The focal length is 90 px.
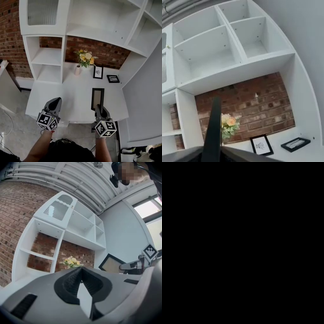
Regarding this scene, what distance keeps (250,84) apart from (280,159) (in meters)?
0.542

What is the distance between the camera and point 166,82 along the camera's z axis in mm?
384

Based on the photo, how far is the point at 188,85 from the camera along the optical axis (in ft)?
1.396

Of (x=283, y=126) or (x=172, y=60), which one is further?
(x=283, y=126)

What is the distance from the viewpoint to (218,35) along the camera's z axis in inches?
23.37

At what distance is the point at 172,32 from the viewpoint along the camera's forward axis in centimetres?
53.9

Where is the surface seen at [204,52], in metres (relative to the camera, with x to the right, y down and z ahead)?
(-0.294, -0.244, 0.674)

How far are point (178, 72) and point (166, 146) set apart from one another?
1.789 feet

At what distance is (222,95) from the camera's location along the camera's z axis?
69.9 centimetres

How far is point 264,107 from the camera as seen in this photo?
0.691 metres

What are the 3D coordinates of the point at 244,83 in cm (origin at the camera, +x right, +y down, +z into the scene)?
(1.0, 2.3, 74.3)

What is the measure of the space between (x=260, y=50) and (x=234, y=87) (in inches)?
14.57

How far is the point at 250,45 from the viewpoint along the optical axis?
0.780 m

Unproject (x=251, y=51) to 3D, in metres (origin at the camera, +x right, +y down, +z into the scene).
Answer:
(0.077, -0.243, 0.760)

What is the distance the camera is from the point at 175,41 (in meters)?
0.541

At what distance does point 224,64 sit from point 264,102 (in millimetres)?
430

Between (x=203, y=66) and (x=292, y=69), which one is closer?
(x=292, y=69)

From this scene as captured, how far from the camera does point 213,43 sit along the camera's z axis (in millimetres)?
635

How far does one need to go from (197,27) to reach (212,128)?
920mm

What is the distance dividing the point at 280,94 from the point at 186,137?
740mm
